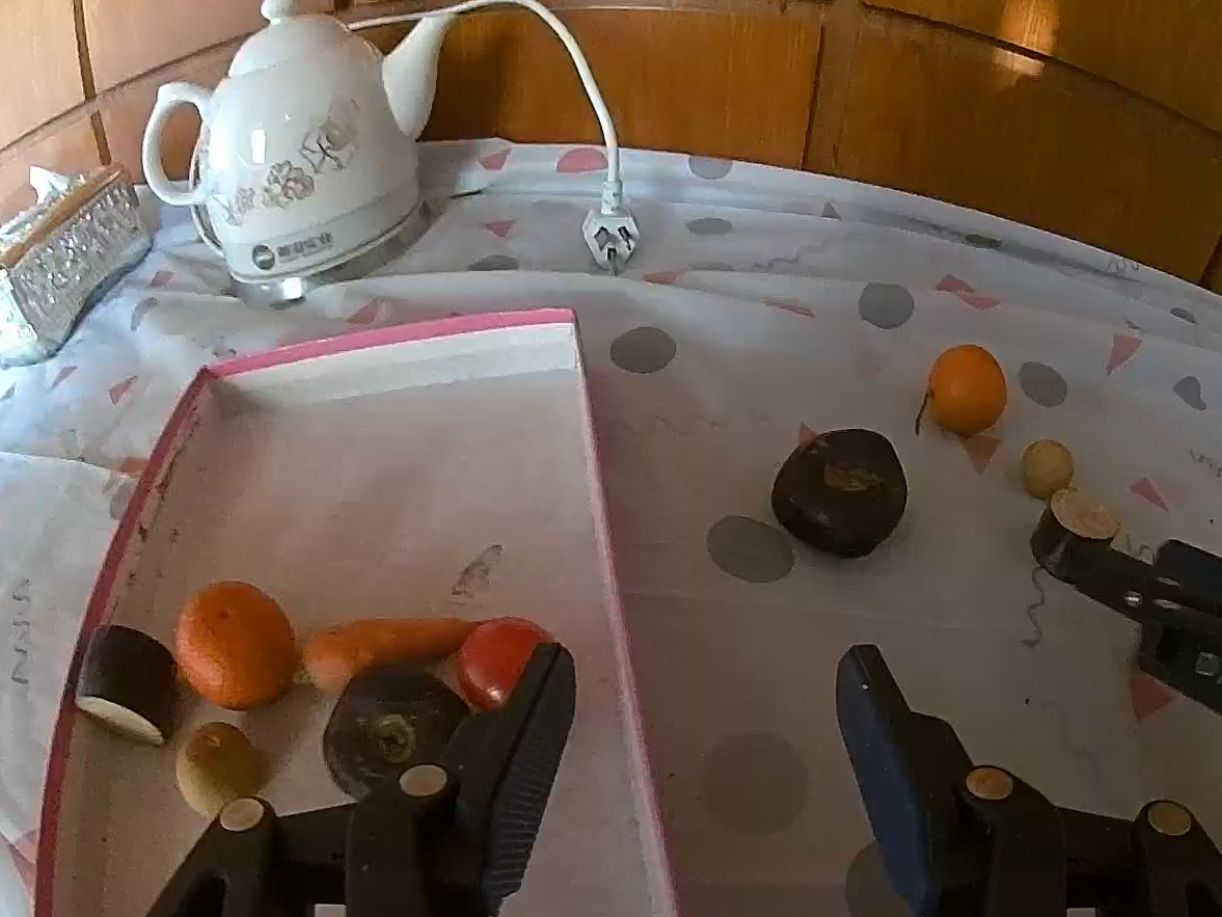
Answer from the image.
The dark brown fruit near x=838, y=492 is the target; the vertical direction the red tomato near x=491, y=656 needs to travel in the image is up.
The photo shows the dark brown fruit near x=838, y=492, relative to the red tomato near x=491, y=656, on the right.
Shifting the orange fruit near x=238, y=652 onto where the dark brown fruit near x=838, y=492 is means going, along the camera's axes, 176 mm to the right, 44 mm up and 75 mm forward.
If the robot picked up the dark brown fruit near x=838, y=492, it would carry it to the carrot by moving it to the left in the frame.
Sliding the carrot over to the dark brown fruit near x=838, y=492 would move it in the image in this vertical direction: up.
